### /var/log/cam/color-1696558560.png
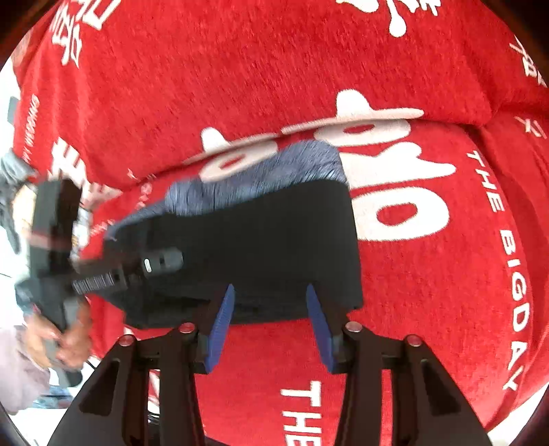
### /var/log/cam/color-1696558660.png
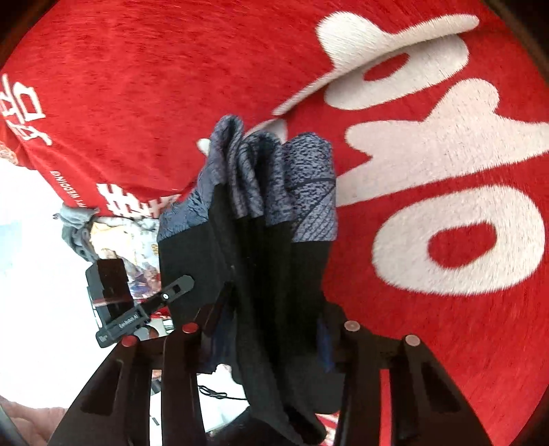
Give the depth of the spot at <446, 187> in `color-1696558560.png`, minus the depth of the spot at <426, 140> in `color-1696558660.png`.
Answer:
8.3 cm
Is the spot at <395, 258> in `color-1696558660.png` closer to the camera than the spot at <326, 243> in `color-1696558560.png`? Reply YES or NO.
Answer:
YES
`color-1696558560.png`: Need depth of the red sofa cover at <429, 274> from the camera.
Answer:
15.3 cm
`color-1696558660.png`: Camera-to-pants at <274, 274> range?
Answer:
10.5 cm
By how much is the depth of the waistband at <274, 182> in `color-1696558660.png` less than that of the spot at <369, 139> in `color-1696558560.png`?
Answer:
12.9 cm
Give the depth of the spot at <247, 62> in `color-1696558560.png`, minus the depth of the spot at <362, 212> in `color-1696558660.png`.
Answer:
6.4 cm
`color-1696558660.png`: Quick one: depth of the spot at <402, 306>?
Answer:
10.4 cm
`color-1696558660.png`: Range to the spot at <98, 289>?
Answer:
19.8 cm
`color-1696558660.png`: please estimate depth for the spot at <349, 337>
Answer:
7.3 cm
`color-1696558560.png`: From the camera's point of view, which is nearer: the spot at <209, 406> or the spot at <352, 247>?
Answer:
the spot at <352, 247>
